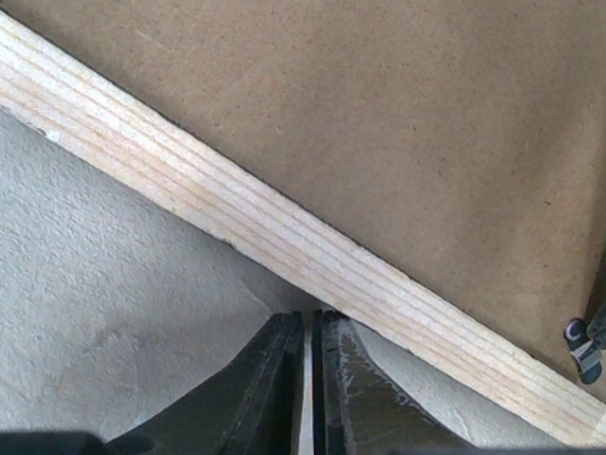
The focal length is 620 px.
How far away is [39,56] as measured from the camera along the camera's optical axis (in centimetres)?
11.9

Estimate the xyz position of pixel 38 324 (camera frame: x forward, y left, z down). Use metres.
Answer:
(0.136, 0.057, 0.021)

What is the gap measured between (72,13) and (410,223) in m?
0.085

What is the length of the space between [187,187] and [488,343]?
0.082m

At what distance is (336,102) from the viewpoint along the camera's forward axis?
137 millimetres

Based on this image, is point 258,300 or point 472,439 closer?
point 258,300

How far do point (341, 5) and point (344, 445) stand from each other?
0.095 meters

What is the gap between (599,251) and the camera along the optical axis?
0.536 feet

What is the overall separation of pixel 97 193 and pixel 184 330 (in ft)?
0.122

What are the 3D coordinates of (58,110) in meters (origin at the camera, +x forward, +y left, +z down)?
(0.122, 0.047, -0.023)

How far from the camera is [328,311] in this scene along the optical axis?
0.474 feet

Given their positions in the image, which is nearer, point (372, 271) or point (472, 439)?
point (372, 271)

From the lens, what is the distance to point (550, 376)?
0.522 ft

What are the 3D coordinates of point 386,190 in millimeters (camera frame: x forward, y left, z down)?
(144, -20, -9)

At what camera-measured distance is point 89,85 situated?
12.2cm

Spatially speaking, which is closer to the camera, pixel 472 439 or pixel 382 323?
pixel 382 323

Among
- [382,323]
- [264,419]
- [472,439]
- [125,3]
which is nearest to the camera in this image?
[264,419]

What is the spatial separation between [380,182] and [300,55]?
3.4cm

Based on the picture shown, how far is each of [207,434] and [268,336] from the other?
47 mm

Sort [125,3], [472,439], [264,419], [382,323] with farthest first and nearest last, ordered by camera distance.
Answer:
[472,439] > [382,323] > [125,3] > [264,419]

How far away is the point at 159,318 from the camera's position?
14.3cm

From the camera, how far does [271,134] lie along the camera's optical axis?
13.5 cm

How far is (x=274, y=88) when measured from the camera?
0.133m
